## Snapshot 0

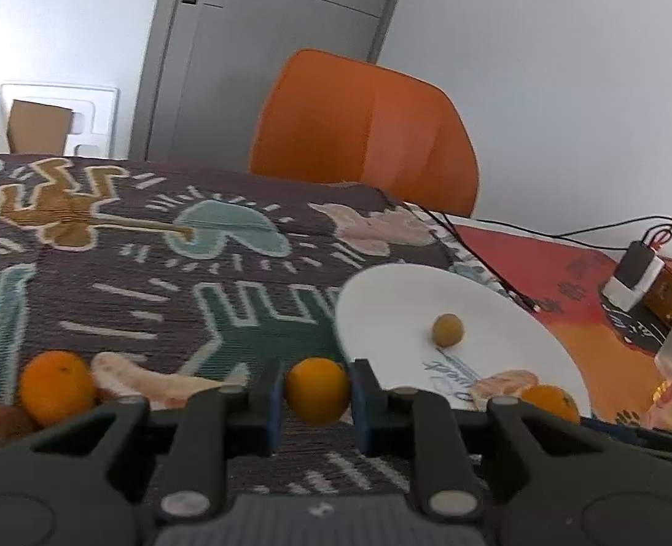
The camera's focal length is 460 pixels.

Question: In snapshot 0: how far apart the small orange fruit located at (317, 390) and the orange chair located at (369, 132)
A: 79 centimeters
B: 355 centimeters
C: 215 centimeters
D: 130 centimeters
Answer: A: 79 centimeters

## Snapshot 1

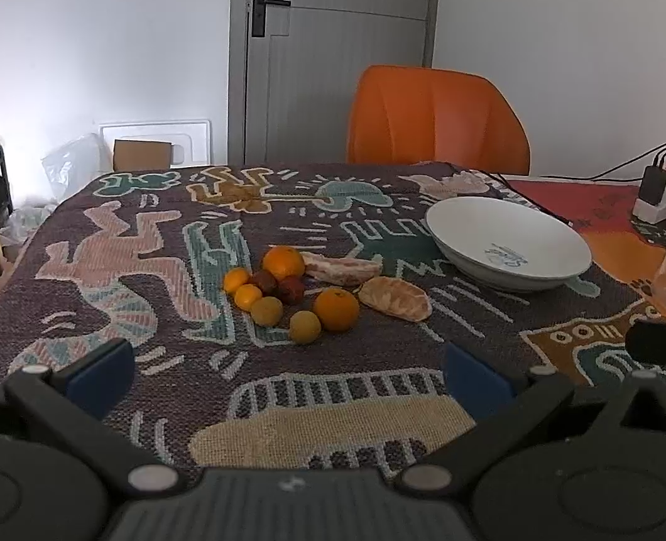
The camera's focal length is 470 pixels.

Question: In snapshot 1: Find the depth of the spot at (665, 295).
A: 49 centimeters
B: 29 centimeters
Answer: A: 49 centimeters

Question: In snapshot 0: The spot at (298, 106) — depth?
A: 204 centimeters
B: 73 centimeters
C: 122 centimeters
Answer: B: 73 centimeters

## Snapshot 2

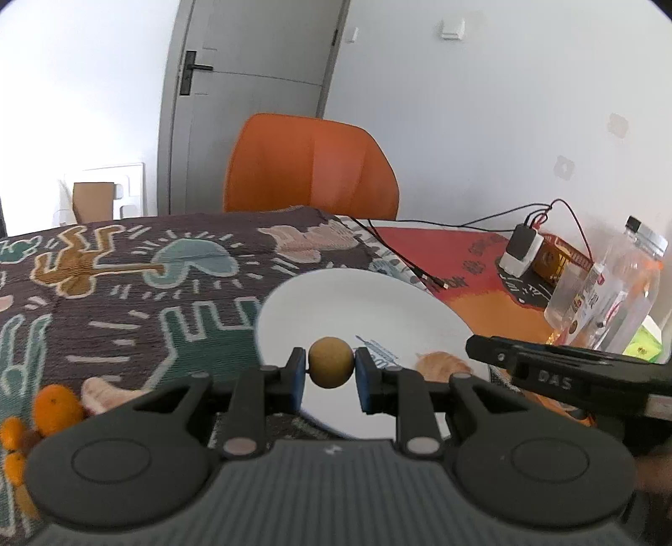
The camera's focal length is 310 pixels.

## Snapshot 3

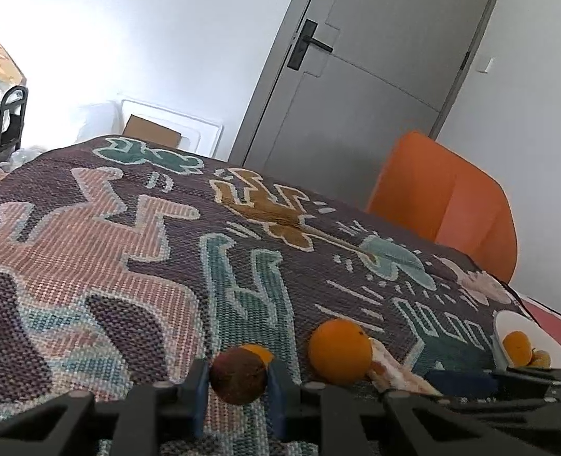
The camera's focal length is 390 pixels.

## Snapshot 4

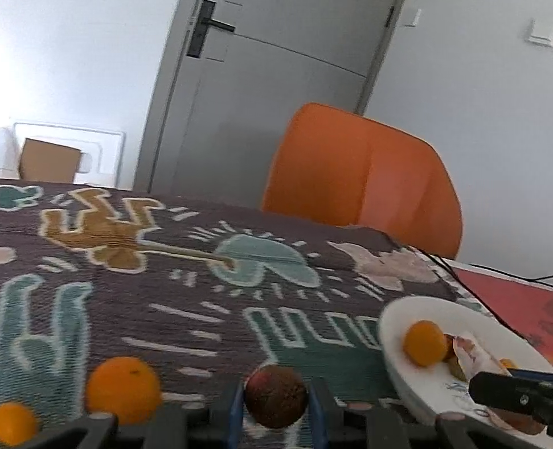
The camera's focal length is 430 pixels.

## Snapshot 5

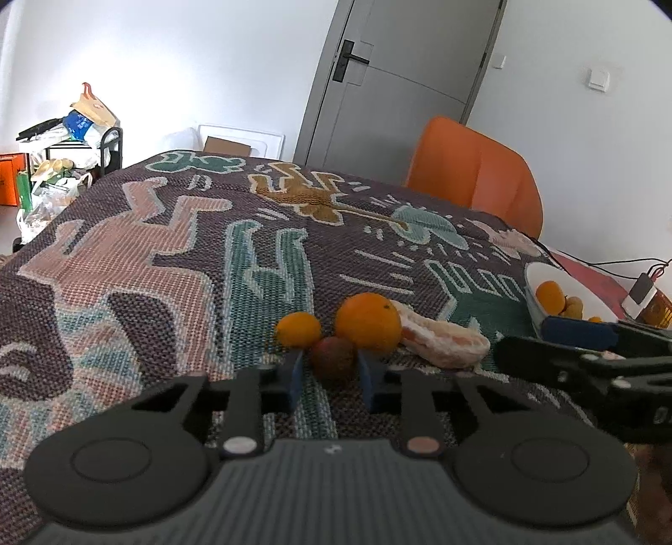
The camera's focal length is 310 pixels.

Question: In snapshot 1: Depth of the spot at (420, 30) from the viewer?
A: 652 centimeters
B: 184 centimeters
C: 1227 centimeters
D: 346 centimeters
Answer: B: 184 centimeters

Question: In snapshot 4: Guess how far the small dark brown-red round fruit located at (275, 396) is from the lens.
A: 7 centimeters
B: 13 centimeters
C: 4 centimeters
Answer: B: 13 centimeters

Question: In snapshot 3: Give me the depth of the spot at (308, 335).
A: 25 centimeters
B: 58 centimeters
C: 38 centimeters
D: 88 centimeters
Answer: A: 25 centimeters

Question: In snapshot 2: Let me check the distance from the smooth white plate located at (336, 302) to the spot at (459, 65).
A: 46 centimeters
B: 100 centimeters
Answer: B: 100 centimeters

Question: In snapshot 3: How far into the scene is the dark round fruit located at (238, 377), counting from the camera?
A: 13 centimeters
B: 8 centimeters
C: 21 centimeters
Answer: A: 13 centimeters

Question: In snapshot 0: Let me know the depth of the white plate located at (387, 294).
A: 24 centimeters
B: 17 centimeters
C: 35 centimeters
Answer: C: 35 centimeters

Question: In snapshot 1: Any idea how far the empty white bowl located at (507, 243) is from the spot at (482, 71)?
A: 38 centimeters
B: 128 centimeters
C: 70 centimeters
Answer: B: 128 centimeters

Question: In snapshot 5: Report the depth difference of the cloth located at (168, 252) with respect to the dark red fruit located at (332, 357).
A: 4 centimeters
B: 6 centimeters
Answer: B: 6 centimeters

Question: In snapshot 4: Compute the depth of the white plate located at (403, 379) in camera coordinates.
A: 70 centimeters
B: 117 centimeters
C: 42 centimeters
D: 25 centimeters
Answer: D: 25 centimeters

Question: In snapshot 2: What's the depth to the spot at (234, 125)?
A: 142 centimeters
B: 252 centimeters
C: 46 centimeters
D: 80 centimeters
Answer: A: 142 centimeters

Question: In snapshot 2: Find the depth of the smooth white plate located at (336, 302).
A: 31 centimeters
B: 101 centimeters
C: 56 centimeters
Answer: A: 31 centimeters

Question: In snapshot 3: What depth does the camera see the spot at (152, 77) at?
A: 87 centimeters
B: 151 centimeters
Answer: B: 151 centimeters

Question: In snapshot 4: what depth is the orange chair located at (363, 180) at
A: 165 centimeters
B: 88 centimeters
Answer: B: 88 centimeters

